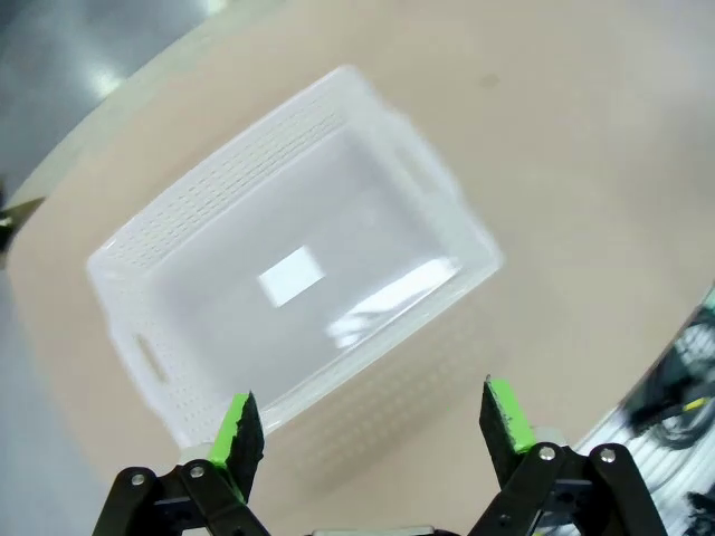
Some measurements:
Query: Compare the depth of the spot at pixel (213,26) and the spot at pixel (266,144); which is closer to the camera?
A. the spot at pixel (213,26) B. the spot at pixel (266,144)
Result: B
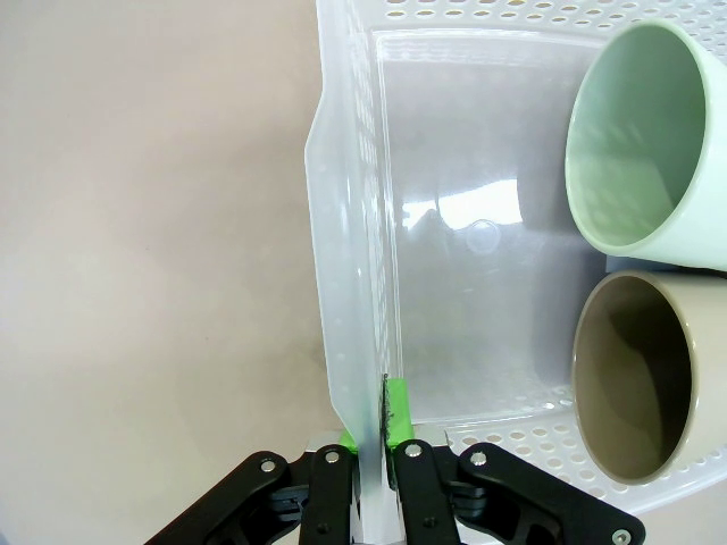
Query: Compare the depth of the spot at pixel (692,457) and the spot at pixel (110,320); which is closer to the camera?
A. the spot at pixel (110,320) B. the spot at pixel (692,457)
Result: B
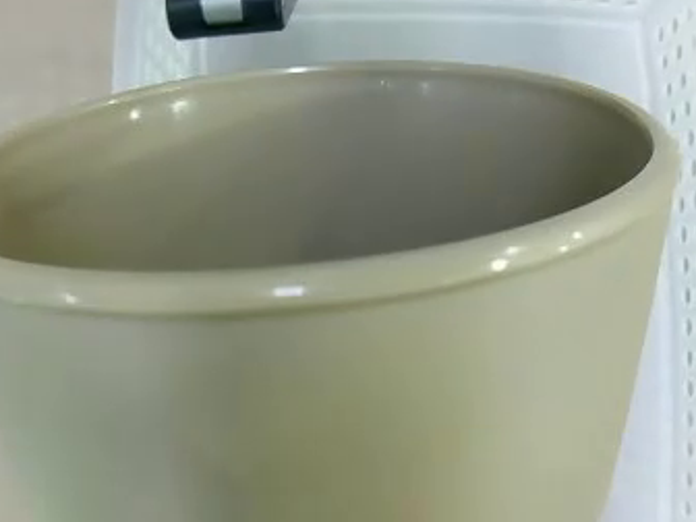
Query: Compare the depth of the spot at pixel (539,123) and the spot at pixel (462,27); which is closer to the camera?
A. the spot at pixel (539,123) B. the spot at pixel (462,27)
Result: A
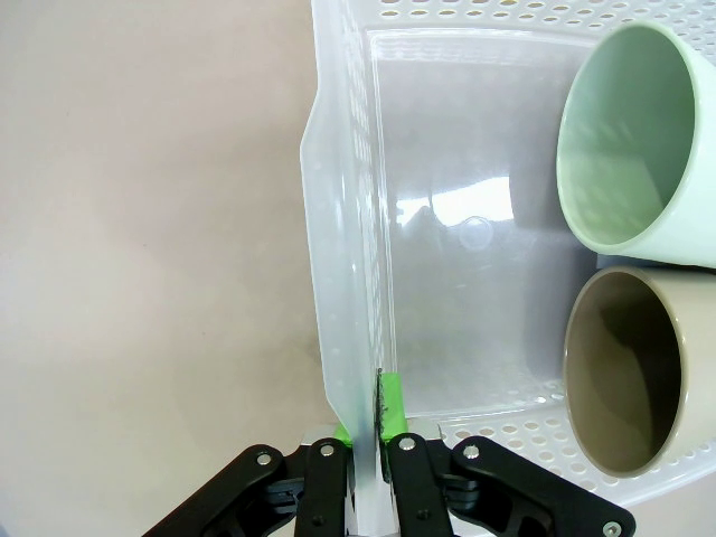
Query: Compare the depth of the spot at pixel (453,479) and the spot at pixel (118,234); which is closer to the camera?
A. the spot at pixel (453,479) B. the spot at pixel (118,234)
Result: A
